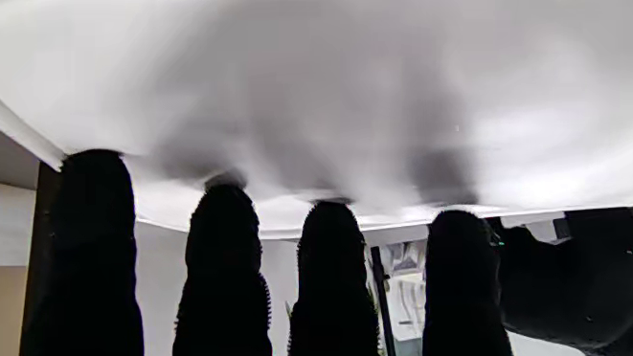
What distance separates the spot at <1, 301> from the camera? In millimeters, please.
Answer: 437 millimeters or so.
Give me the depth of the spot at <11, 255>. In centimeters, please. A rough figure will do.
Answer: Depth: 46 centimeters.
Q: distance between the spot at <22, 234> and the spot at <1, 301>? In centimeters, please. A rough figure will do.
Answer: roughly 7 centimeters
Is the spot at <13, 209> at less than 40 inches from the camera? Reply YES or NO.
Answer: YES
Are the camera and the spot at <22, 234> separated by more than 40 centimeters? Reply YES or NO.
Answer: YES
